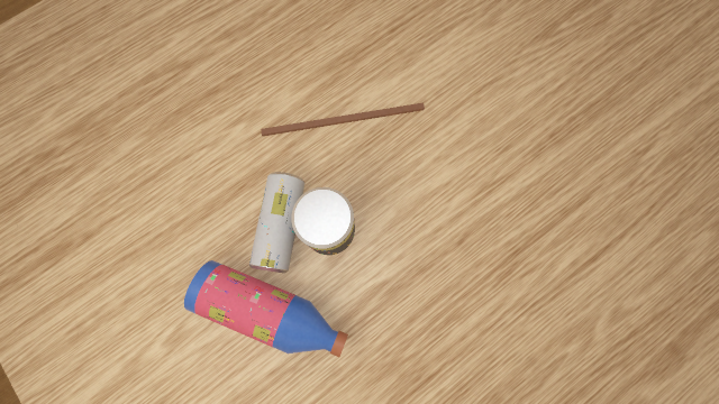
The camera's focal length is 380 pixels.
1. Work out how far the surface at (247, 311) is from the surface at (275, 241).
0.092 m
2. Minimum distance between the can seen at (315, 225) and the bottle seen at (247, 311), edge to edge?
0.063 m
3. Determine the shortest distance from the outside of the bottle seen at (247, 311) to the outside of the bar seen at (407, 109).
0.199 m
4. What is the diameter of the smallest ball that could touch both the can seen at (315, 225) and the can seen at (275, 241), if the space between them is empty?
0.007 m
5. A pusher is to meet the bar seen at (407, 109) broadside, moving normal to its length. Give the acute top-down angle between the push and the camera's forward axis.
10 deg
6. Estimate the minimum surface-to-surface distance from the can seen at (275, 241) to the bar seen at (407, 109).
0.074 m
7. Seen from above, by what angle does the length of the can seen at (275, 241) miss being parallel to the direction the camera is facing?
9 deg
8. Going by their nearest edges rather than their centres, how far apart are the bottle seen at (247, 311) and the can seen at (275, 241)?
0.010 m
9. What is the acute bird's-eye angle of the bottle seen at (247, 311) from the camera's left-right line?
22 deg
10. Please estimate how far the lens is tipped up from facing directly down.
12 deg
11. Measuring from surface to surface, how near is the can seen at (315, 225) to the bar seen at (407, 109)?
0.124 m
